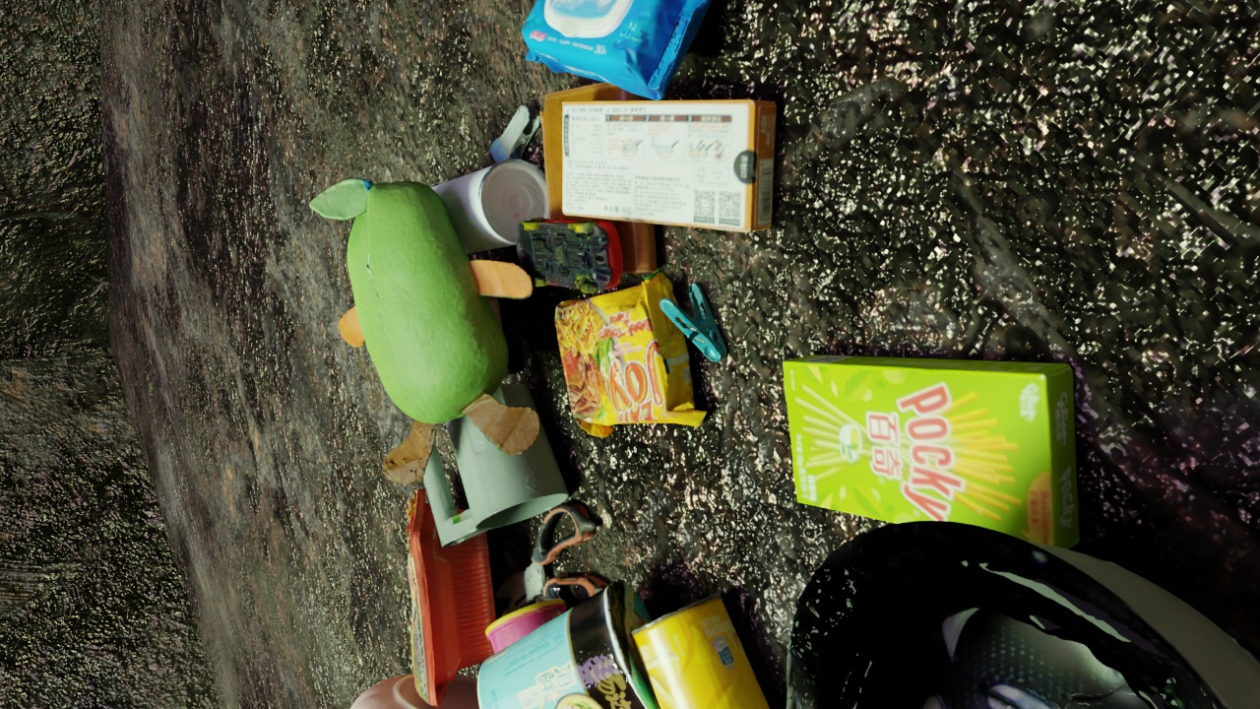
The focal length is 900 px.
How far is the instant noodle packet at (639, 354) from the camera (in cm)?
64.5
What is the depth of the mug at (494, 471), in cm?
77.9
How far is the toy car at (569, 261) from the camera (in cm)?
63.8
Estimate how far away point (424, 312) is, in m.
0.672
